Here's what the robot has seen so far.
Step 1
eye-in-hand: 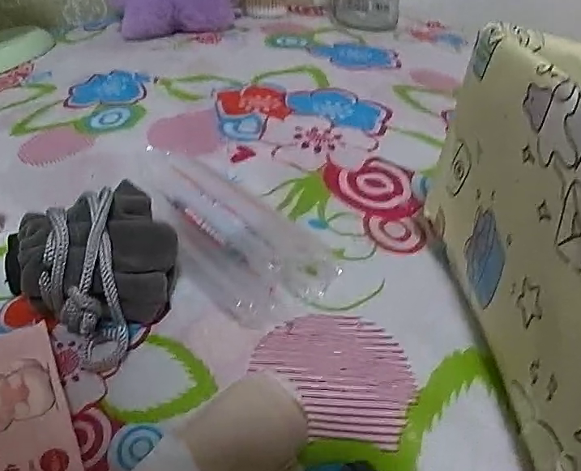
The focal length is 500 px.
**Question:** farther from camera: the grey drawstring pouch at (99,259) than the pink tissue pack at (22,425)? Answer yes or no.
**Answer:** yes

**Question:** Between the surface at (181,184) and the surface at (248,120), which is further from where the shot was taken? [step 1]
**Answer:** the surface at (248,120)

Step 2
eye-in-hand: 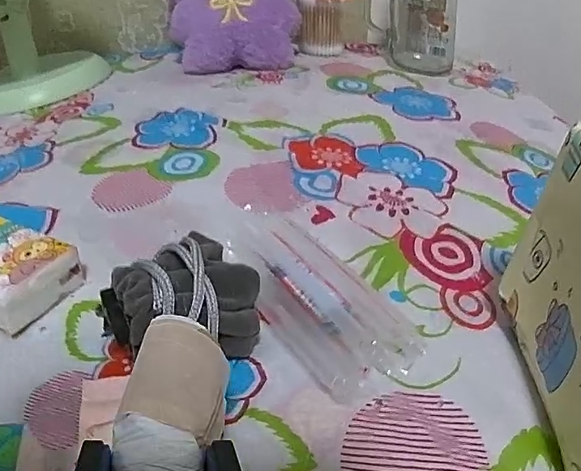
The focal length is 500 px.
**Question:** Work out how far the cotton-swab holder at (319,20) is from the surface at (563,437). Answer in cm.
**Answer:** 50.8 centimetres

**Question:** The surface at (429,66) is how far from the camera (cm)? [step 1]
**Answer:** 43.1 centimetres

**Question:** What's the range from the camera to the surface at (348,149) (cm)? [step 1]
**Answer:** 28.5 centimetres

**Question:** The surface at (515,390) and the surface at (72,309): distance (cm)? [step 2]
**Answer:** 20.3 centimetres

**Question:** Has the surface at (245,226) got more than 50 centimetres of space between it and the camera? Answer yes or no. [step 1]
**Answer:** no

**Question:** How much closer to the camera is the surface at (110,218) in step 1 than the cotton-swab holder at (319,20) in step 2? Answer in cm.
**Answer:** 37.8 centimetres

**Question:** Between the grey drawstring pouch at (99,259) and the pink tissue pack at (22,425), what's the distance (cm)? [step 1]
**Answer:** 6.0 centimetres

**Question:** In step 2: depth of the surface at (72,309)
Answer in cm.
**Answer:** 21.7 centimetres

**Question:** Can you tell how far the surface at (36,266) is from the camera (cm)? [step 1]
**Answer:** 15.4 centimetres

